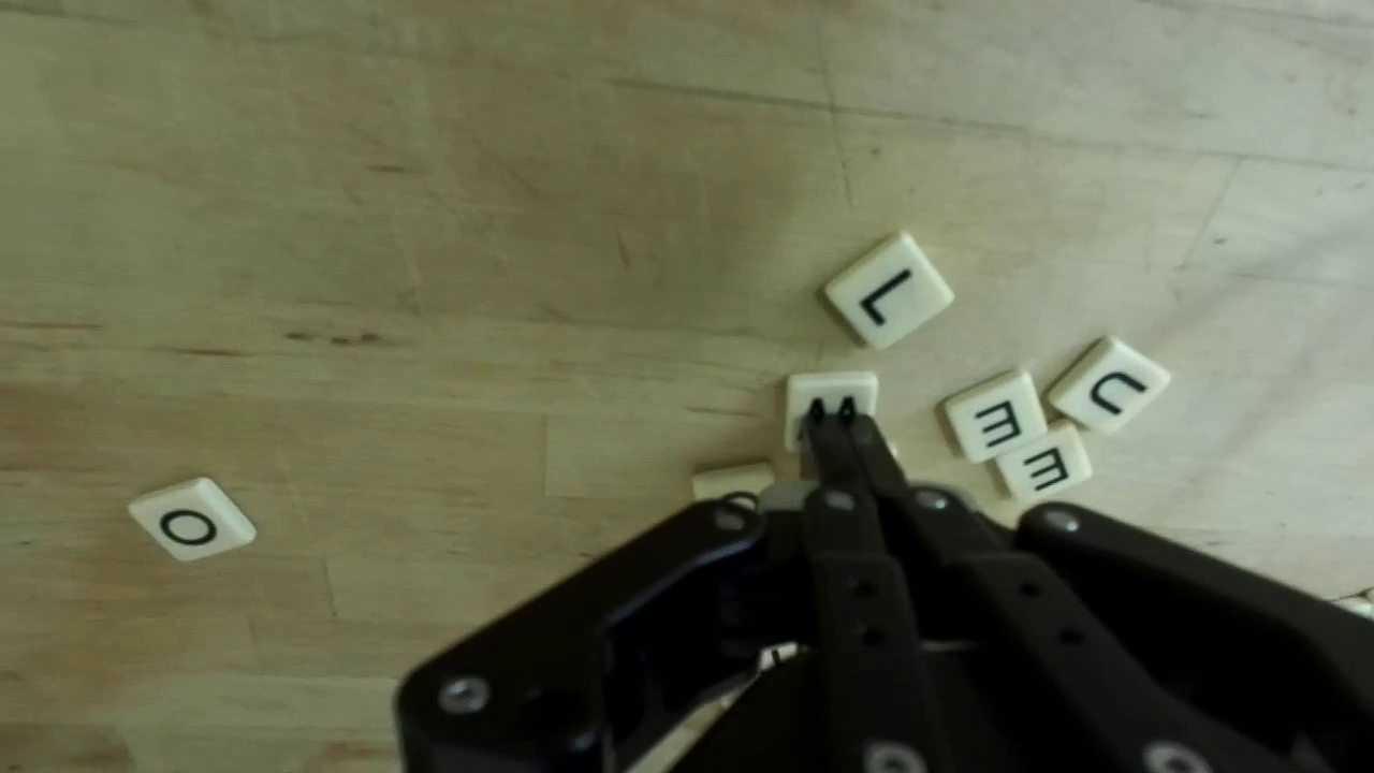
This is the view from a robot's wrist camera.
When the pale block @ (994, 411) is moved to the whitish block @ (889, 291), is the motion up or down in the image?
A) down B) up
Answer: B
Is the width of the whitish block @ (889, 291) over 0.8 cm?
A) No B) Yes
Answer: B
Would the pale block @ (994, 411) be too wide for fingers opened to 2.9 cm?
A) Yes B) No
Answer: B
